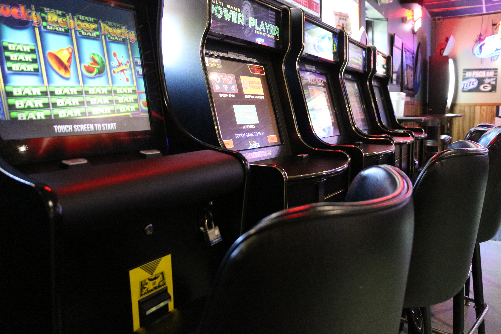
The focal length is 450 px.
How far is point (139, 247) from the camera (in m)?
1.105
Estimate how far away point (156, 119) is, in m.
1.238
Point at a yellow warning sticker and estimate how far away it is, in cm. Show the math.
Position in the image: (151, 287)
Opposite edges: (136, 330), (165, 256)
Span in pixels = sqrt((165 - 136)^2 + (330 - 256)^2) = 79 px
True span: about 20.1 cm
Distance = focal length * true span / span in pixels = 450 * 20.1 / 79 = 114.5 cm
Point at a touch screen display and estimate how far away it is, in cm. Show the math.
Position in the image: (242, 104)
Opposite edges: (224, 59), (259, 146)
Span in pixels = sqrt((259 - 224)^2 + (146 - 59)^2) = 94 px
True span: about 35.3 cm
Distance = focal length * true span / span in pixels = 450 * 35.3 / 94 = 169.0 cm
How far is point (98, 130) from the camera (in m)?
1.116
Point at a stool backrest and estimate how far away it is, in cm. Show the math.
Position in the image: (446, 223)
Opposite edges: (426, 305), (465, 140)
Span in pixels = sqrt((465 - 426)^2 + (305 - 140)^2) = 170 px
True span: about 39.1 cm
Distance = focal length * true span / span in pixels = 450 * 39.1 / 170 = 103.5 cm
